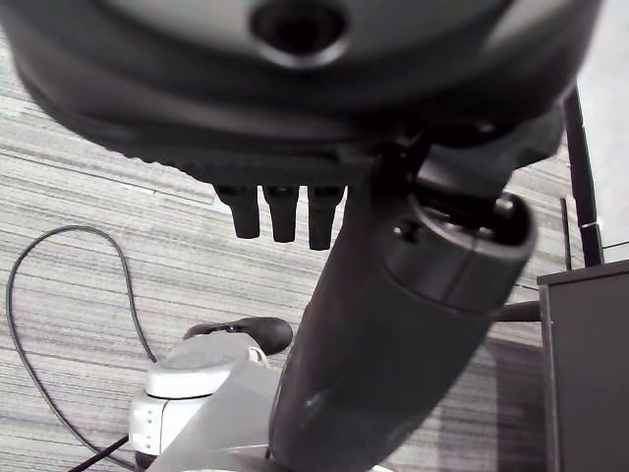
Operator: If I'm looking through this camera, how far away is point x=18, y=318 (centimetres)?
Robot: ~49.6 cm
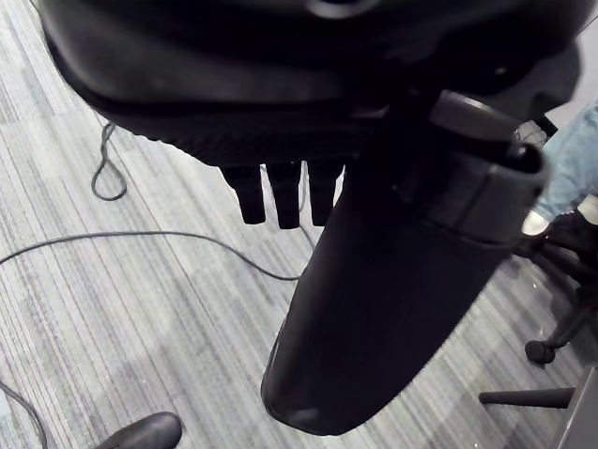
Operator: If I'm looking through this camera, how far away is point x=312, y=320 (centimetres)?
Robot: ~8.2 cm
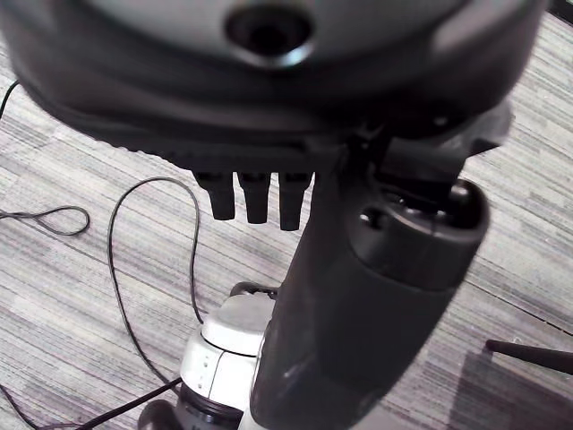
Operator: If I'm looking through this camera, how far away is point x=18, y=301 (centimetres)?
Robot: ~51.9 cm
